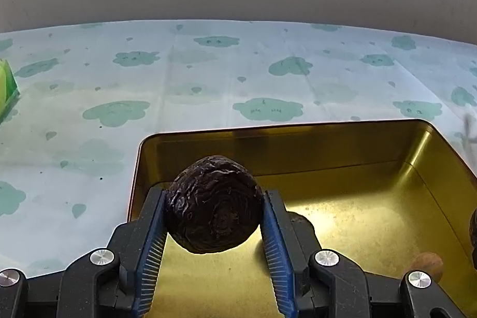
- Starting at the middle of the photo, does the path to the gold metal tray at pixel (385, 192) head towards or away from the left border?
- Away from.
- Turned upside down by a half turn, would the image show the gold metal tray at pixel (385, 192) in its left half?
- Yes.
